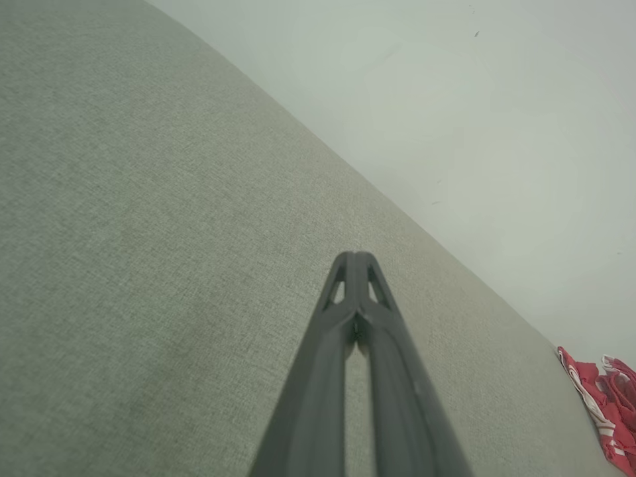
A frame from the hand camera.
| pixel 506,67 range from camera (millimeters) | 491 |
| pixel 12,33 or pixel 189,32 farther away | pixel 189,32 |
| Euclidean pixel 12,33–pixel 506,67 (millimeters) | 602 |
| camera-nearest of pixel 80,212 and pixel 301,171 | pixel 80,212 |
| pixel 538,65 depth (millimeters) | 480 |
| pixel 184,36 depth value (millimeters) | 382 |
